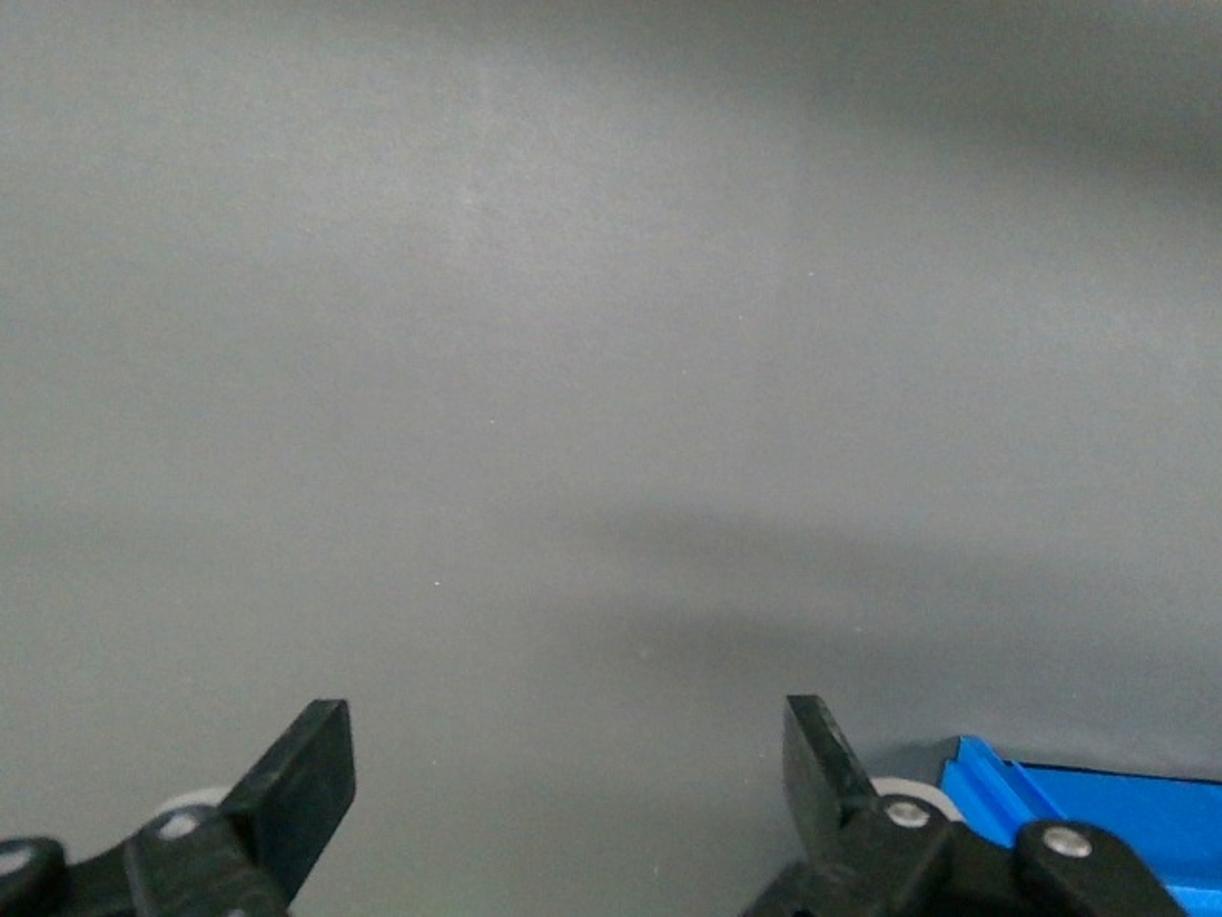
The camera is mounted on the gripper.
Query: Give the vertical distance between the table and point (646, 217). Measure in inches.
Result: 0.0 in
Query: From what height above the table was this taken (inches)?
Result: 20.4 in
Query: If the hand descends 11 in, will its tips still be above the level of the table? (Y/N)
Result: Y
